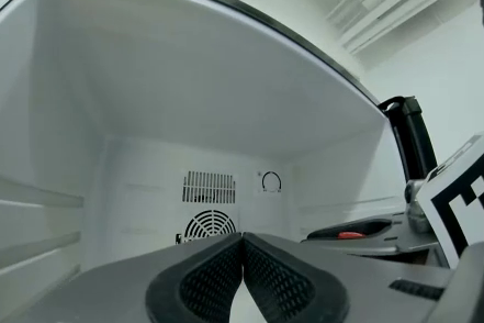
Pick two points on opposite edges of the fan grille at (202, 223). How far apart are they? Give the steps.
Actual span ≈ 7.1 cm
Edge pixels: (185, 227), (231, 219)
Apparent span = √((231 − 185)² + (227 − 219)²) = 47 px
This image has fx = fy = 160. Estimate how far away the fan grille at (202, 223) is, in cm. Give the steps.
Distance from the camera = focal length × actual span / apparent span = 160 × 7.1 / 47 = 24.2 cm
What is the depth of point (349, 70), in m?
1.426
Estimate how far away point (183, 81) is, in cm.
13.5
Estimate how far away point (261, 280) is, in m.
0.079
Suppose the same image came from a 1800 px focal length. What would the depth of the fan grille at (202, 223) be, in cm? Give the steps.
Distance from the camera = focal length × actual span / apparent span = 1800 × 7.1 / 47 = 271.9 cm
